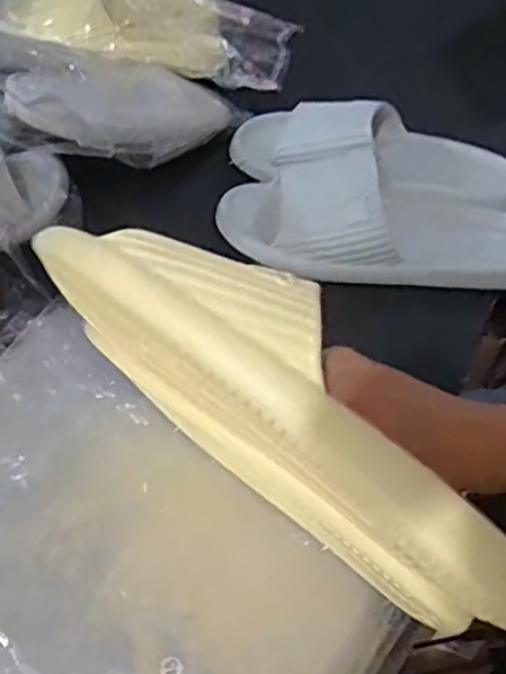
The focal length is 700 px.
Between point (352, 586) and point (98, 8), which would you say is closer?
point (352, 586)

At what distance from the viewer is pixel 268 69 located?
2.688 feet

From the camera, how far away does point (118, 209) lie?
639 mm

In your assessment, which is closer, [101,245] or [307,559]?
[101,245]

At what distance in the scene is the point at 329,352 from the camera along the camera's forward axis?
381 mm

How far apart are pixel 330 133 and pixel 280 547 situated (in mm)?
415

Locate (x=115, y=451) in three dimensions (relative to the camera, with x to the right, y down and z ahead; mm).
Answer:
(-93, 78, 464)

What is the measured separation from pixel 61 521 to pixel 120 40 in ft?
1.810

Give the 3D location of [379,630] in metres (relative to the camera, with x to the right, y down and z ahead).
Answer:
(0.070, 0.165, 0.390)

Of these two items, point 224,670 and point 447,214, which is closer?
point 224,670

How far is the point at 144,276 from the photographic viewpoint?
27.9 centimetres

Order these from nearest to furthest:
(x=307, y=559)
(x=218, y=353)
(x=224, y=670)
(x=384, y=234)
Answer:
(x=218, y=353)
(x=224, y=670)
(x=307, y=559)
(x=384, y=234)

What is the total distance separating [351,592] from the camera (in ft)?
1.313

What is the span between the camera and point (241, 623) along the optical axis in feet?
1.301

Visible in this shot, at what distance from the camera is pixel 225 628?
1.294ft

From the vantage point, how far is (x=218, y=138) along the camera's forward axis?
735 mm

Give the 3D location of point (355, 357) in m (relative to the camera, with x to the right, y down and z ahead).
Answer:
(0.052, 0.012, 0.376)

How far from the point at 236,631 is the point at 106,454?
144 mm

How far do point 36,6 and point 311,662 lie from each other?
0.753m

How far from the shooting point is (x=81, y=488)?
17.41 inches

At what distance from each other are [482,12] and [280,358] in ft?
3.388

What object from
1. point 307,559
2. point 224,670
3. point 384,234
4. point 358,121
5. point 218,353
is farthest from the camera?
point 358,121

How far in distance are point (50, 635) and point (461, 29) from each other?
1091 millimetres
